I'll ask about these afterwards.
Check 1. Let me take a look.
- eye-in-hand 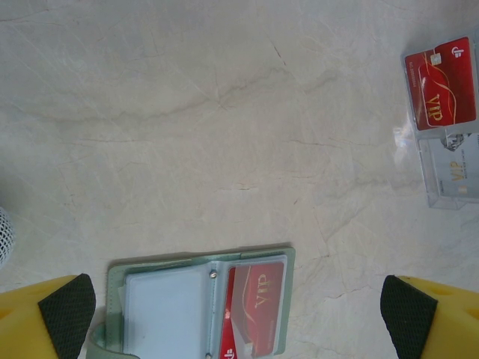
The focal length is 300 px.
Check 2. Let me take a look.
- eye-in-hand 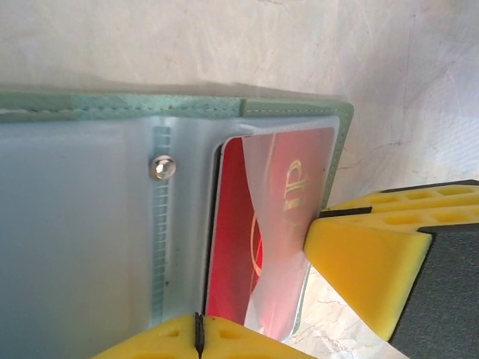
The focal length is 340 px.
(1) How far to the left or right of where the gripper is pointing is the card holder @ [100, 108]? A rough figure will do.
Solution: For the card holder @ [100, 108]: 2 cm left.
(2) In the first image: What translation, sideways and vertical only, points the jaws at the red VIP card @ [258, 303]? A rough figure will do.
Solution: 2 cm right and 13 cm down.
